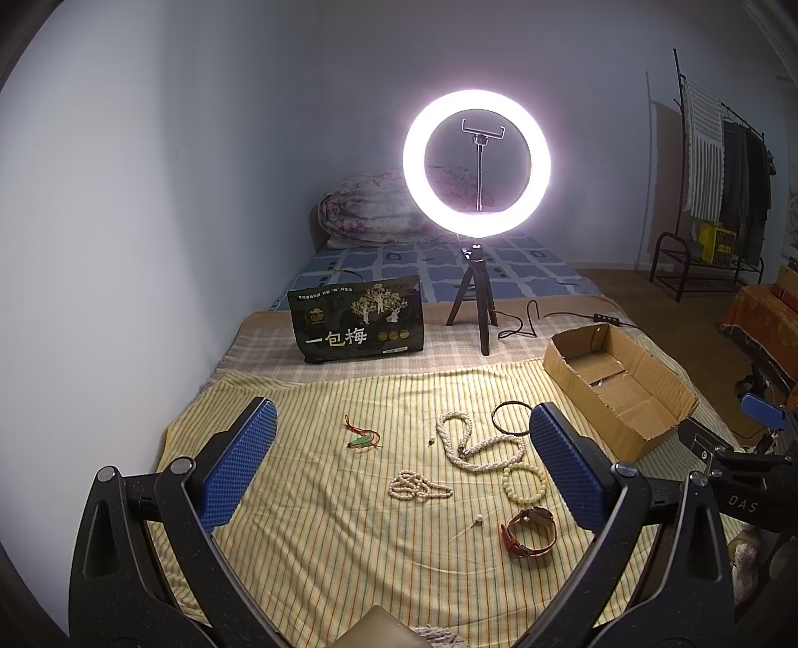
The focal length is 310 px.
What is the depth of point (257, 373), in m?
0.535
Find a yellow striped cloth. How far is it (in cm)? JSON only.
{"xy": [309, 524], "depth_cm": 28.2}
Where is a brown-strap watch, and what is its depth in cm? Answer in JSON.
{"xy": [530, 531], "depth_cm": 25.4}
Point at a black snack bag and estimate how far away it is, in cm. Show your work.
Position in the image: (356, 319)
Edges: (292, 328), (422, 312)
Size in the image = √((422 - 292)² + (328 - 312)²) = 131 px
Actual size ≈ 23.7 cm
Distance from the camera = focal length · actual size / size in the image = 310 · 23.7 / 131 = 56.1 cm
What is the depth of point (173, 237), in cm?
42.5
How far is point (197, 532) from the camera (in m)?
0.042
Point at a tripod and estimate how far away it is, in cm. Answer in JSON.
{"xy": [477, 276], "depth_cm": 55.5}
